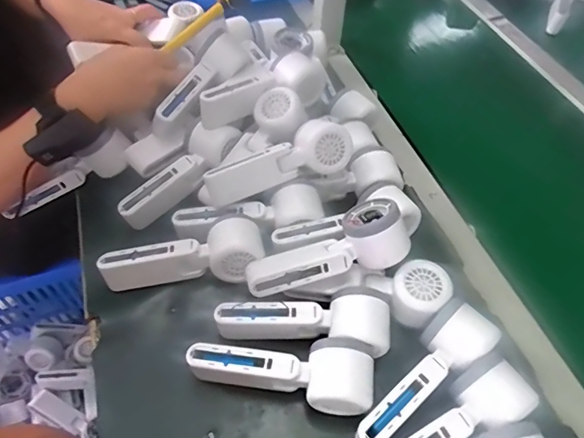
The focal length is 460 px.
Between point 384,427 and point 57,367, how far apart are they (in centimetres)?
73.7

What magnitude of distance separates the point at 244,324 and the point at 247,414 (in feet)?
0.27

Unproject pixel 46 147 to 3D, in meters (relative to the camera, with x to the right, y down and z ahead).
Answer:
(-0.247, -0.072, 0.460)

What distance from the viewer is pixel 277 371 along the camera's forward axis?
40.3cm

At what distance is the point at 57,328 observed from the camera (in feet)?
3.07

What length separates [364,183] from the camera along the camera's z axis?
0.53m

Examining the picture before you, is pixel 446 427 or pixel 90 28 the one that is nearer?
pixel 446 427

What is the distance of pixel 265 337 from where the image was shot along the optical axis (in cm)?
44.6

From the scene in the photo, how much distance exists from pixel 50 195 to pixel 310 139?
0.31 m

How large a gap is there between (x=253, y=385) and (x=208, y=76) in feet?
1.20

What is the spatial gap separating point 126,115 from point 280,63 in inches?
7.67

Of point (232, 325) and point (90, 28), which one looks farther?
point (90, 28)

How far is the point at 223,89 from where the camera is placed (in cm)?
52.1

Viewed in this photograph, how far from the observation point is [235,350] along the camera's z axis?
414 mm

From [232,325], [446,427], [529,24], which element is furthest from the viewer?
[529,24]

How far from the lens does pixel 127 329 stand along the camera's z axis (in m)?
0.45

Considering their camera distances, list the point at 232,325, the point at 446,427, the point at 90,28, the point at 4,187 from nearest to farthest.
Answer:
the point at 446,427, the point at 232,325, the point at 4,187, the point at 90,28

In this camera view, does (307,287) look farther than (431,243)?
No

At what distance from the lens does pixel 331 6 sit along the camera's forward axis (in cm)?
70.6

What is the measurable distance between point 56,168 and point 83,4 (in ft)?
0.70

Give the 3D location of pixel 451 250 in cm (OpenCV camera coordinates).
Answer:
(18.4, 3.6, 52.8)

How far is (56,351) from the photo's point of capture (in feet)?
2.98

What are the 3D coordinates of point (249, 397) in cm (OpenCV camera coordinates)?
(-4.0, 16.7, 42.7)
